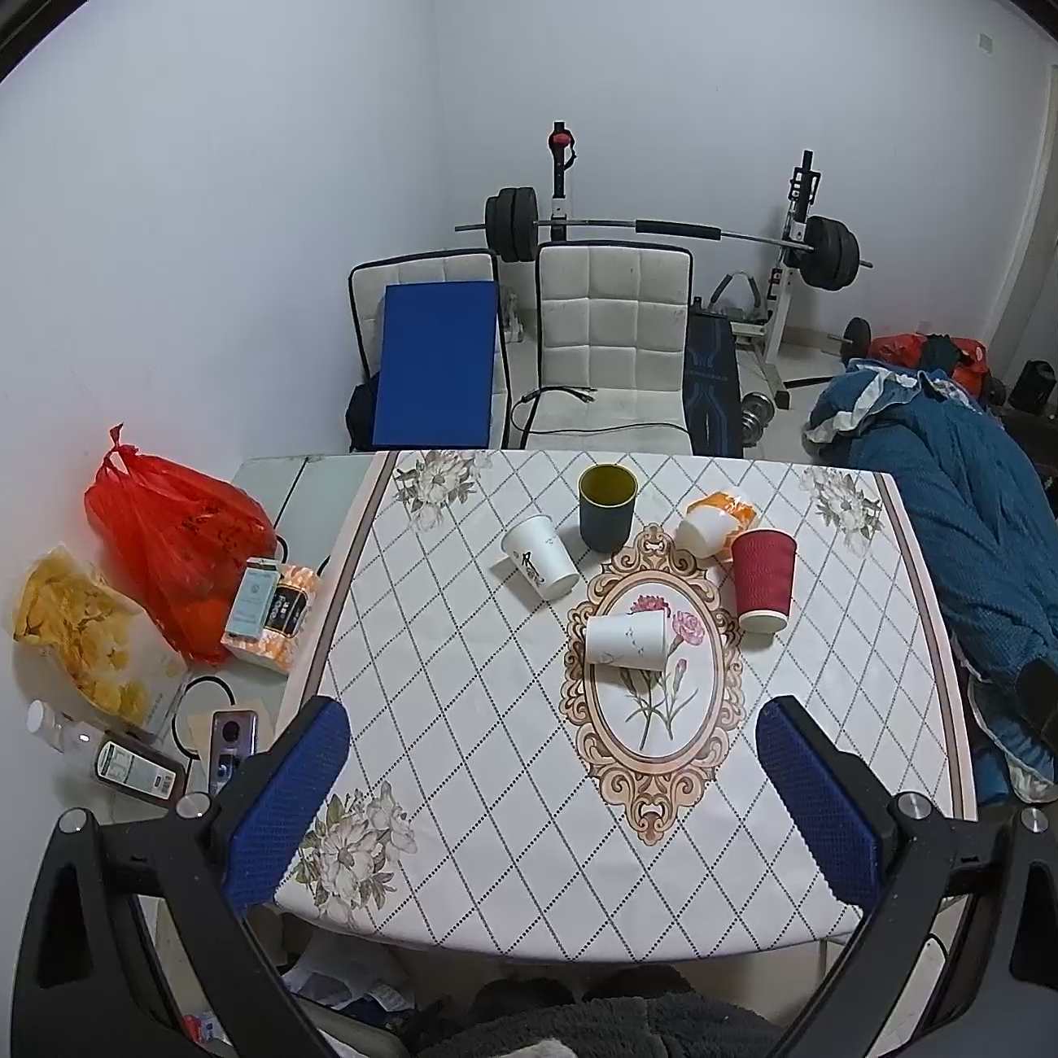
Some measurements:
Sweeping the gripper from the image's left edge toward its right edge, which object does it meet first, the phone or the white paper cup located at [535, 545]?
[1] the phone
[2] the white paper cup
1
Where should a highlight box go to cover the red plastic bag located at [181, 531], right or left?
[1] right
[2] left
2
